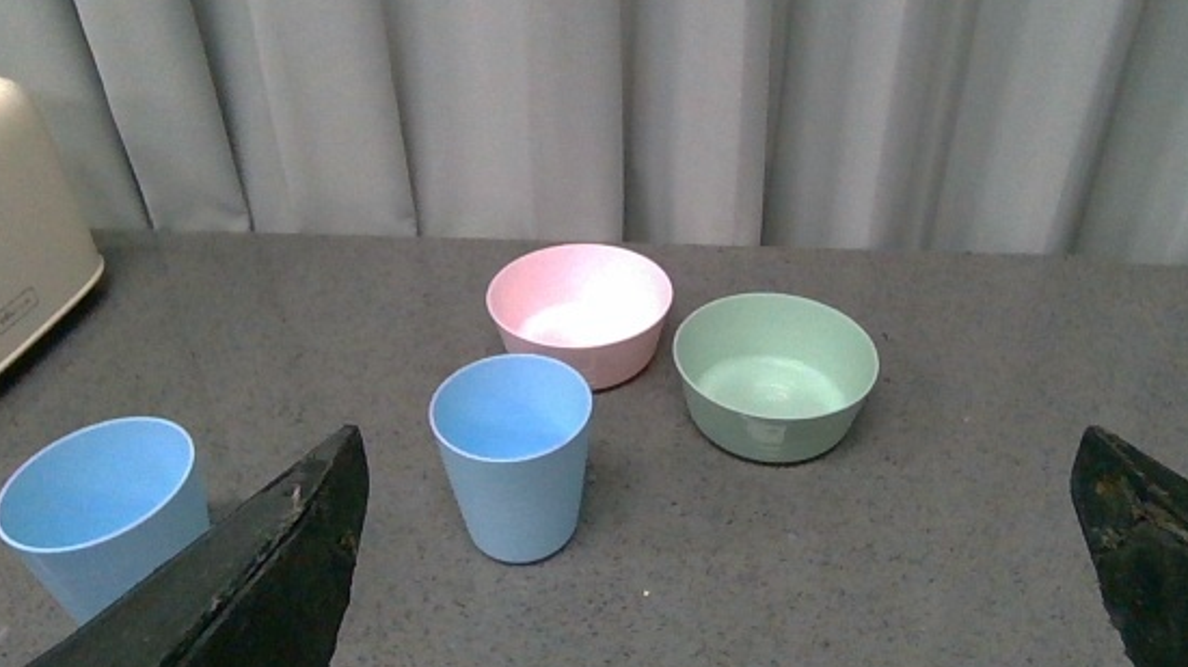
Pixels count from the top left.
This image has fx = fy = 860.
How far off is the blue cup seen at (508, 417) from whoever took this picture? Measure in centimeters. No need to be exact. 45
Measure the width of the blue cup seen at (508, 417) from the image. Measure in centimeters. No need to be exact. 7
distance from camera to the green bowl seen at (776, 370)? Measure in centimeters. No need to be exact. 55
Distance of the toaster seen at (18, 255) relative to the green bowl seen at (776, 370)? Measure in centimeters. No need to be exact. 50
